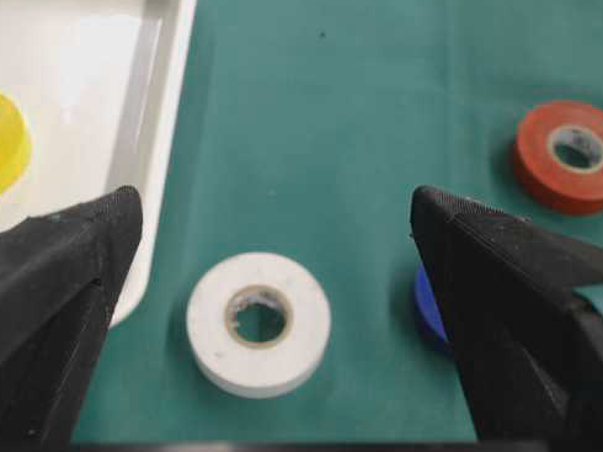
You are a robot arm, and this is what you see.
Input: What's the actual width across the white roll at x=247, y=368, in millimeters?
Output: 75 millimeters
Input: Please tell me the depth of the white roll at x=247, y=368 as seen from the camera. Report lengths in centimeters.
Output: 40.0 centimeters
